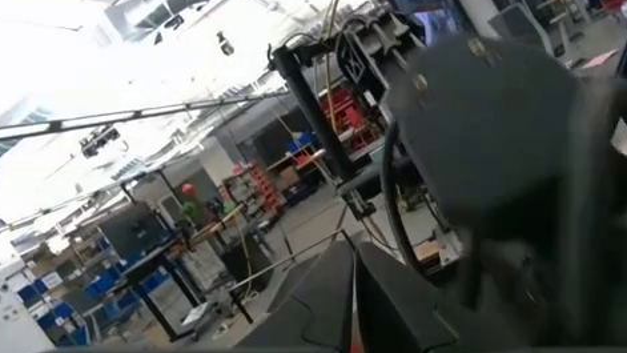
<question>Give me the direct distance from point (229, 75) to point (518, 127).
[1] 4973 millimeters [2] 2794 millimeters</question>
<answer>[1] 4973 millimeters</answer>
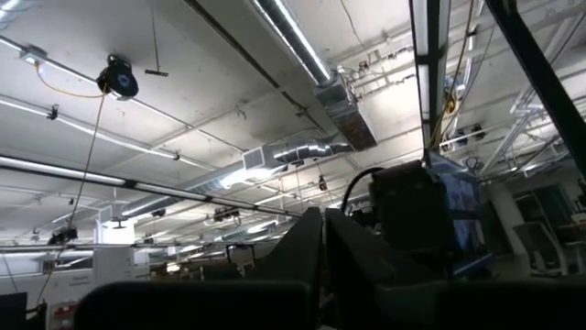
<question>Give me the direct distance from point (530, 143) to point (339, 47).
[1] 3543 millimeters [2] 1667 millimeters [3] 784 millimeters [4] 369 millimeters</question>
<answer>[1] 3543 millimeters</answer>
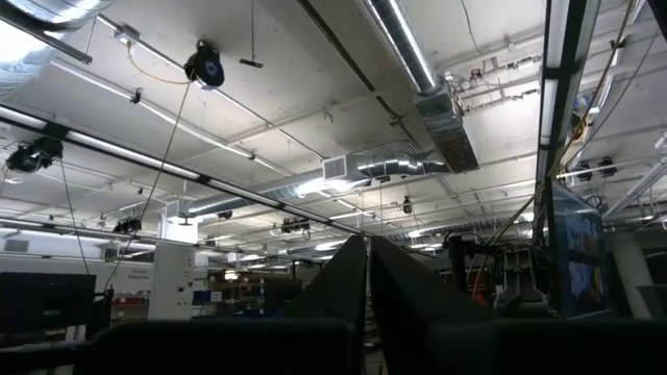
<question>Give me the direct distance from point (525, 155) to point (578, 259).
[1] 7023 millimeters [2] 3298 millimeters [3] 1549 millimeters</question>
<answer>[2] 3298 millimeters</answer>
